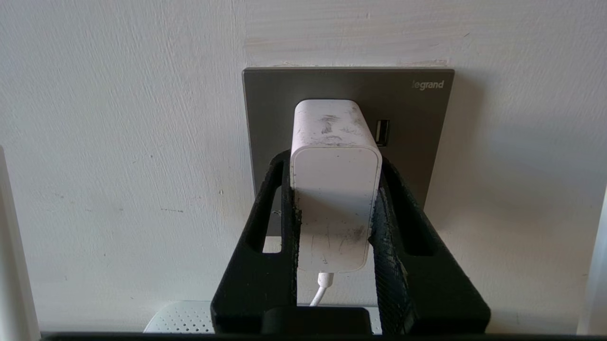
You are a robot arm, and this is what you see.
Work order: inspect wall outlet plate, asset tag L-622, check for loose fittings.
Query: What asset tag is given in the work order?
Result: L-622
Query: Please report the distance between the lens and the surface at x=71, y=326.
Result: Somewhere near 0.227 metres.
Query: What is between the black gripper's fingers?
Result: A white power adapter is between the gripper's fingers.
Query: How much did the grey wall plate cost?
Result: The photo doesn't show what the wall plate cost, so I can't tell.
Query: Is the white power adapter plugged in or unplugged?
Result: Plugged in
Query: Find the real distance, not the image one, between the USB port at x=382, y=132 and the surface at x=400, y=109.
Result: ~0.013 metres
